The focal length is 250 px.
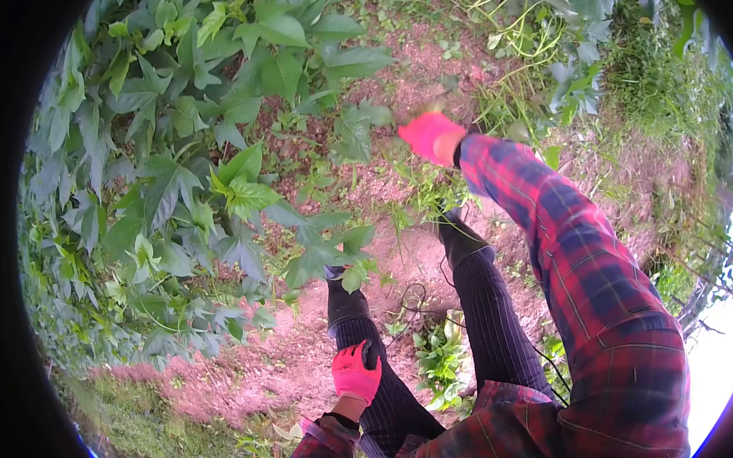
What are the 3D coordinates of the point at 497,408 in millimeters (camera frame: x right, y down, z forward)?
(140, 206, 195)

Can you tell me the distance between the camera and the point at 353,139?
0.376m

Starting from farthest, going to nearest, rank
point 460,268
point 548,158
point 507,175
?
point 460,268
point 548,158
point 507,175

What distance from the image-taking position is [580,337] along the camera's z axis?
12.2 cm

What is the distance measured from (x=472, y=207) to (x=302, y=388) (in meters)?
1.118

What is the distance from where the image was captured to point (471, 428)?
18.4 cm

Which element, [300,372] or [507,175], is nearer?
[507,175]

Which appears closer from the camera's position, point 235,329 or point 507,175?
point 507,175

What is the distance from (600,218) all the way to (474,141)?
0.203m

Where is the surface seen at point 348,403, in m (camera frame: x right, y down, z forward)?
(-0.044, 0.330, 0.382)

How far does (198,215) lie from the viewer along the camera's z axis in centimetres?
29.7

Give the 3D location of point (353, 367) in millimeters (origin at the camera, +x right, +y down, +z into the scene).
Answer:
(-31, 261, 416)

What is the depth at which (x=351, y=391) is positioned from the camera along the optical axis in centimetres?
38.9

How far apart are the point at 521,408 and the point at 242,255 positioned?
473mm

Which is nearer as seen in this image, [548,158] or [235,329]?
[548,158]

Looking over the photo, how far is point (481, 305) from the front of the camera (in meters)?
0.428

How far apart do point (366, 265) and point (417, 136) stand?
299 millimetres

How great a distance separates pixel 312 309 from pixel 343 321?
1.154 ft

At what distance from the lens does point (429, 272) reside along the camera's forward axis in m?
0.919

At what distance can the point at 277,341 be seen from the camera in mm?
976

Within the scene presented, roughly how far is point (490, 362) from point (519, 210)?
0.310 metres

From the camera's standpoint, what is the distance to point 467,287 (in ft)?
1.723

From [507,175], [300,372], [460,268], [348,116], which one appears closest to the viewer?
[507,175]
